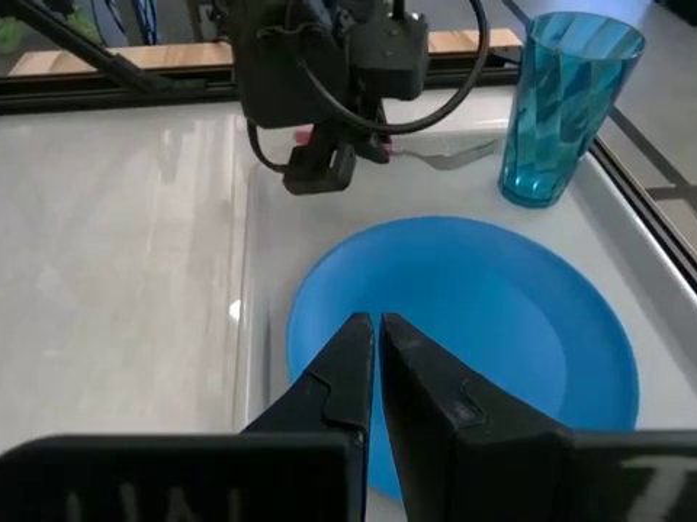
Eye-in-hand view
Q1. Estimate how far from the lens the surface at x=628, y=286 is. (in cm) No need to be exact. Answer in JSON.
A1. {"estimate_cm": 41}

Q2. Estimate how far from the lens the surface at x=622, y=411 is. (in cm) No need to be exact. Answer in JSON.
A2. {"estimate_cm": 32}

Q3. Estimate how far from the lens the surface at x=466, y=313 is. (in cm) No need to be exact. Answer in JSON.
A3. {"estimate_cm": 39}

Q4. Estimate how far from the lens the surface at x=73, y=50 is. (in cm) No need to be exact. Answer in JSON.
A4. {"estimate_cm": 55}

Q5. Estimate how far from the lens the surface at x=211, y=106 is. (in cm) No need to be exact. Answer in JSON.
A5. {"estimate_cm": 62}

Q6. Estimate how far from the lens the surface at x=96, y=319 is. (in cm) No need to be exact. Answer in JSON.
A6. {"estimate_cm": 38}

